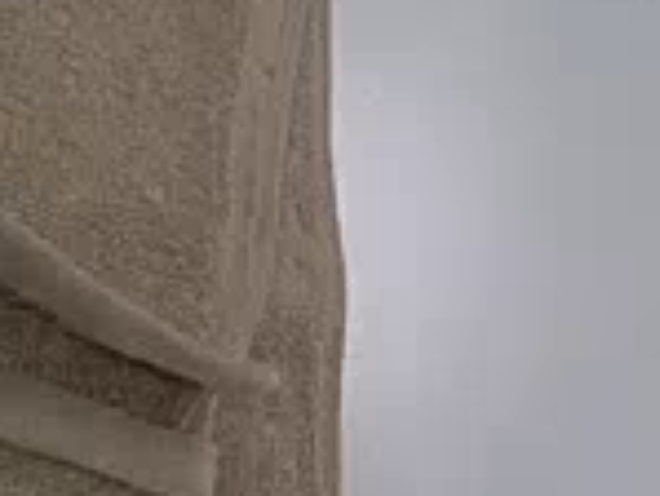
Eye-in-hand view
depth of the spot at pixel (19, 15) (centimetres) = 26.3
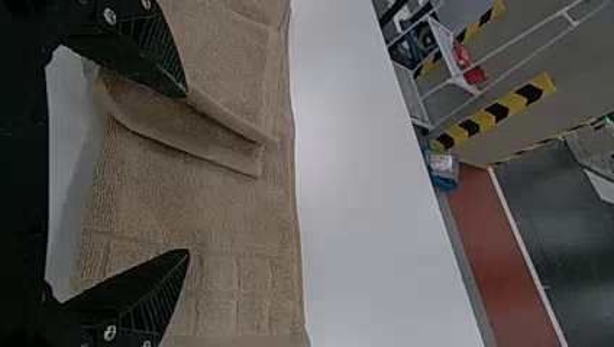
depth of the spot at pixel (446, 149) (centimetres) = 230.8
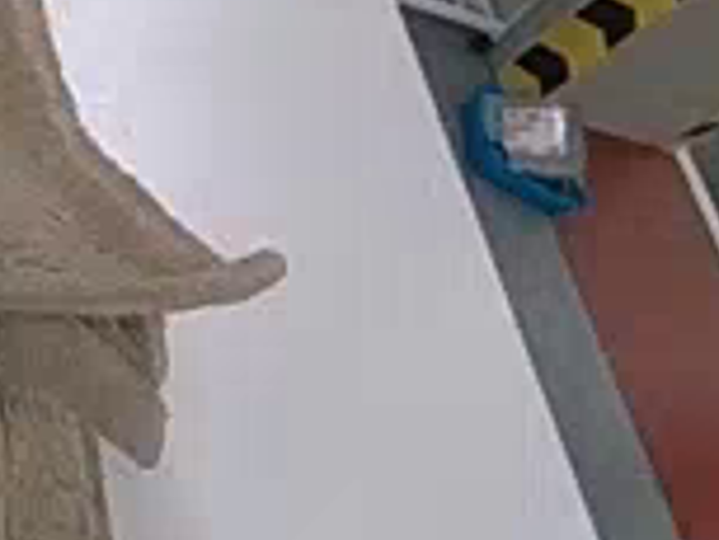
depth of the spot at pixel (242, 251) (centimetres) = 39.4
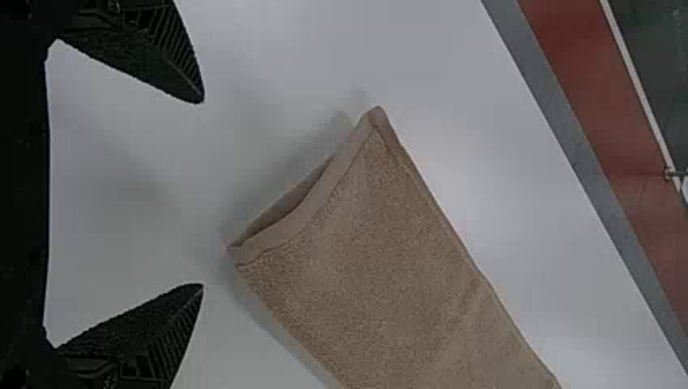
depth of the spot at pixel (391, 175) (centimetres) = 30.6
